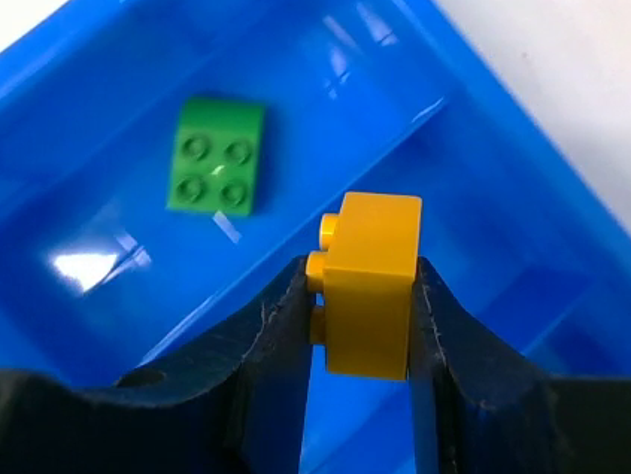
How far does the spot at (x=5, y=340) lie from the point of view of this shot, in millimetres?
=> 238 mm
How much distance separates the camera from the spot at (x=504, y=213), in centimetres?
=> 23.5 cm
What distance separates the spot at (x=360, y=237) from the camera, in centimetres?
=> 13.2 cm
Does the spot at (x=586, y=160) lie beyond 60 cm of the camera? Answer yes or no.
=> No
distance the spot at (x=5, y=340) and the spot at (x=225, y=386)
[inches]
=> 7.8 in
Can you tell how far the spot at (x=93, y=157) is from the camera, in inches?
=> 9.7 in
